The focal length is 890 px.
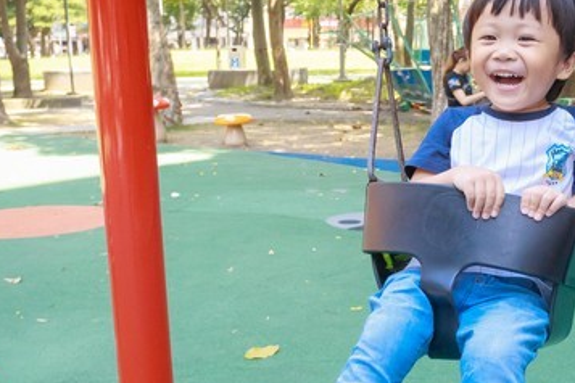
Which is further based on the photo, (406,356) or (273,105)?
(273,105)

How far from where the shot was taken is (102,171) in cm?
297

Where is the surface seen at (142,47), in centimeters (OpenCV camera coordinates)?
(-44, -45, 291)

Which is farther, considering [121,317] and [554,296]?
[121,317]

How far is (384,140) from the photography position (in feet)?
42.2

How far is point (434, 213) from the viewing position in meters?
2.00

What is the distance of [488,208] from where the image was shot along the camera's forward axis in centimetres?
195

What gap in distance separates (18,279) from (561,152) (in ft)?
14.3

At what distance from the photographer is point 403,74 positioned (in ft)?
58.0

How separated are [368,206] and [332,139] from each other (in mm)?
11329

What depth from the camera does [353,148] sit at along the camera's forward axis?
12.3 meters

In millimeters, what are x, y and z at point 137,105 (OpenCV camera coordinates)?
(-456, -266, 2893)

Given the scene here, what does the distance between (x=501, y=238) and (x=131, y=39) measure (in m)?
1.43

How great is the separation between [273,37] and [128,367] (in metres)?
19.2

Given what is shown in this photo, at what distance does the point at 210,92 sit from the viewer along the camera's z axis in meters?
26.4

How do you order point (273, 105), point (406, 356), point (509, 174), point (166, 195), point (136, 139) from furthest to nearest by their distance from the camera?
point (273, 105) > point (166, 195) > point (136, 139) > point (509, 174) > point (406, 356)

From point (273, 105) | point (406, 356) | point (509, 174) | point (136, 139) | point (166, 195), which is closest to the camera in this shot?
point (406, 356)

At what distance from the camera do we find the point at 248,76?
27318 mm

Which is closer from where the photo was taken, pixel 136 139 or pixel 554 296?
pixel 554 296

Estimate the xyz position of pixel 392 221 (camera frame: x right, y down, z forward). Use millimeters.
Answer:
(242, 69, 2050)

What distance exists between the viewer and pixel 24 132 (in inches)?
563

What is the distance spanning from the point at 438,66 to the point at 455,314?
38.3 feet

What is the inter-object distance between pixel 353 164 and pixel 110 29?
806cm
